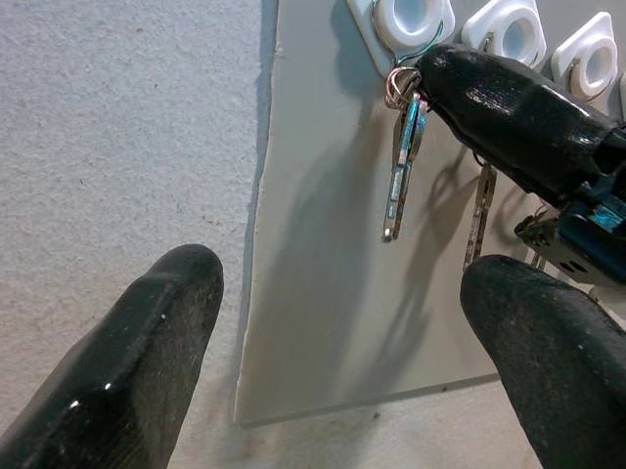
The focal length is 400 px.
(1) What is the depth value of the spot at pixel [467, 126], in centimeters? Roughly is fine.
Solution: 14 cm.
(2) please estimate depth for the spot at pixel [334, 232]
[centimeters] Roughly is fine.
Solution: 18 cm.
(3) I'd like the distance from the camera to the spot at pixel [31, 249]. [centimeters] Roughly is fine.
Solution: 14 cm.
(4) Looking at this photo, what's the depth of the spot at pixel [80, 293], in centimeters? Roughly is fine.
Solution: 15 cm.
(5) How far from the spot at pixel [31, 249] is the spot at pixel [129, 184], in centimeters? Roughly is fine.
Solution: 4 cm.
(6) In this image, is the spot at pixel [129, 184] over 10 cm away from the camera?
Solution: Yep.
